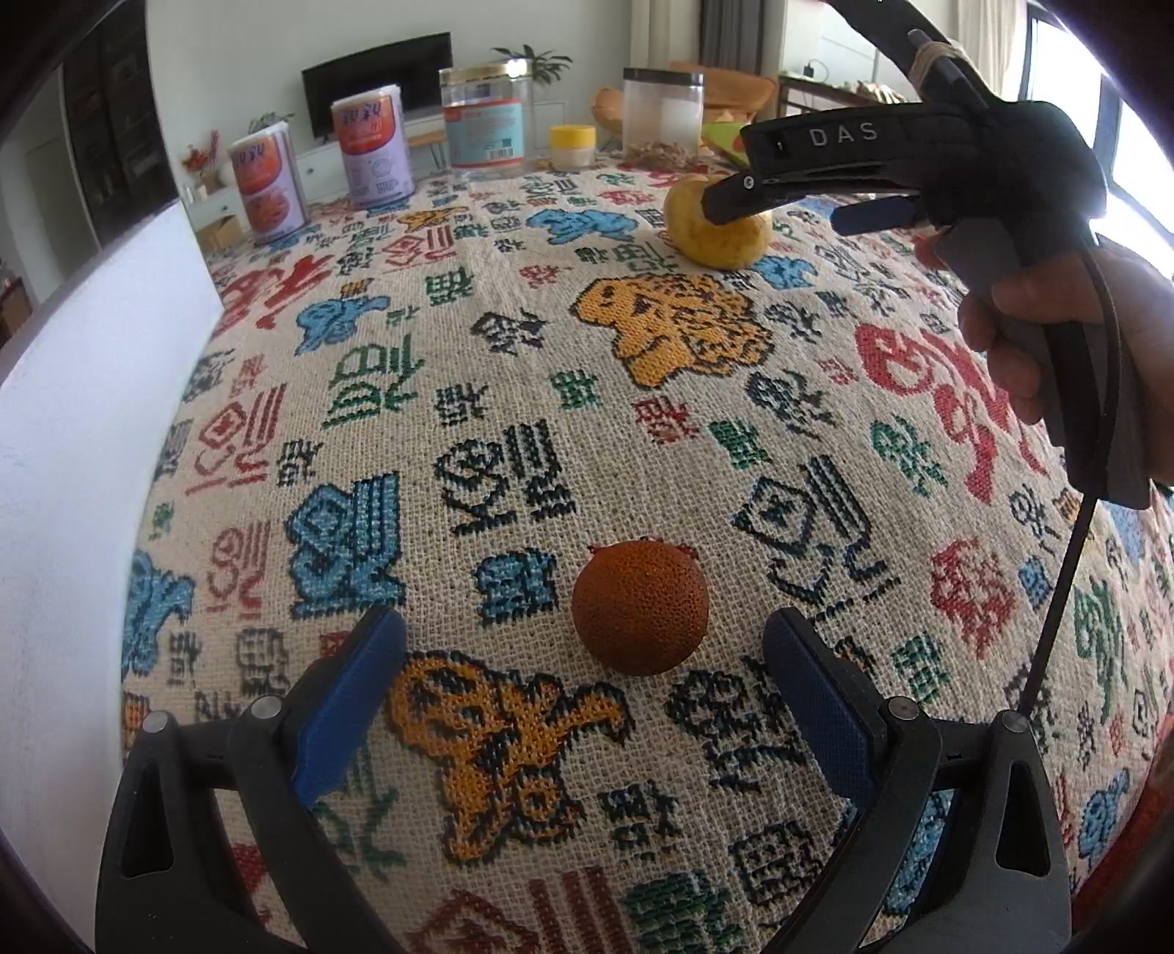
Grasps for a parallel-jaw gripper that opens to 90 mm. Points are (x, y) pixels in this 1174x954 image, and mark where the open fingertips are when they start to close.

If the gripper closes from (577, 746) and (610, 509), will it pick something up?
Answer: Yes

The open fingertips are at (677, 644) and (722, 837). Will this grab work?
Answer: No

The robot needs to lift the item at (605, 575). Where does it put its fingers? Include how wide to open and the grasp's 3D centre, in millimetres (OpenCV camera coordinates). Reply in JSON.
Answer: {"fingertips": [[534, 590], [740, 649]], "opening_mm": 55, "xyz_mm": [14, 34, 109]}

